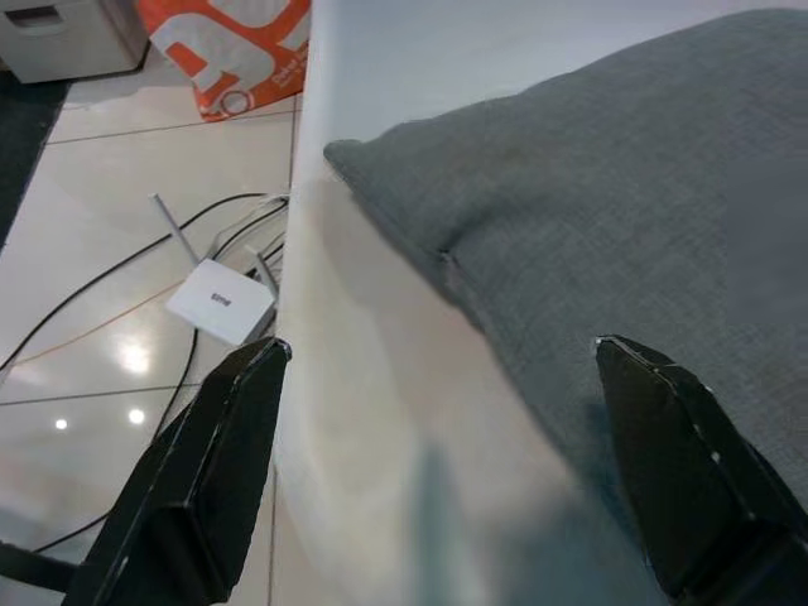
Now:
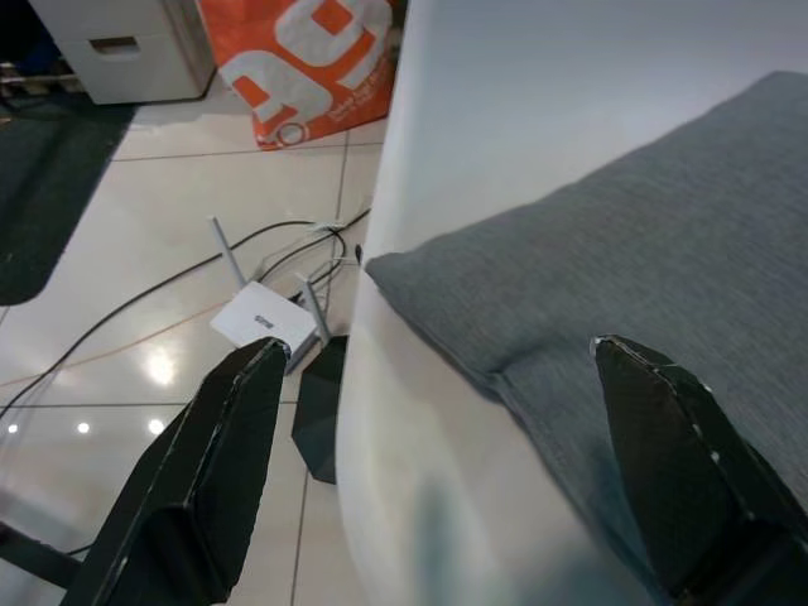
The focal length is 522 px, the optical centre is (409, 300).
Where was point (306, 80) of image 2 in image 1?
[244, 43]
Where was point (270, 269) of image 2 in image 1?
[224, 245]
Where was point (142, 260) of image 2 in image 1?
[89, 246]
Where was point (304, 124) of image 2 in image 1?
[248, 91]
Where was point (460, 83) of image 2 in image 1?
[381, 30]
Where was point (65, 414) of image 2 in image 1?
[27, 410]
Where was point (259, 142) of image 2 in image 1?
[202, 113]
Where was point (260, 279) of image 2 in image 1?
[214, 256]
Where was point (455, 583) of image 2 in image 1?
[395, 541]
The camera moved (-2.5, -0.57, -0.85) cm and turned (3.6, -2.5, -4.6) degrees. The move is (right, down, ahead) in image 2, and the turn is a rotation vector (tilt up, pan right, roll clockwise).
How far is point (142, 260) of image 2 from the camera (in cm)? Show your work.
In image 1: (89, 246)
Lens distortion: small
With the camera's turn undone = (89, 246) rotated by (-3.6, 2.5, 4.6) degrees = (125, 256)
Parallax in x = 125 − 142 = -17 px
Pixels from centre = 125 − 409 = -284 px
Depth = (focal length × move right − pixels from centre × move ahead) ÷ parallax = (522 × (-2.5) − (-284) × (-0.85)) ÷ (-17) = (-1305 − 241.4) ÷ (-17) = -1546.4 ÷ (-17) = 91.0 cm
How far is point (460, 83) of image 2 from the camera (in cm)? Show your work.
In image 1: (381, 30)
Lens distortion: small
With the camera's turn undone = (381, 30) rotated by (-3.6, 2.5, 4.6) degrees = (424, 70)
Parallax in x = 424 − 460 = -36 px
Pixels from centre = 424 − 409 = 15 px
Depth = (focal length × move right − pixels from centre × move ahead) ÷ parallax = (522 × (-2.5) − 15 × (-0.85)) ÷ (-36) = (-1305 − (-12.75)) ÷ (-36) = -1292.25 ÷ (-36) = 35.9 cm
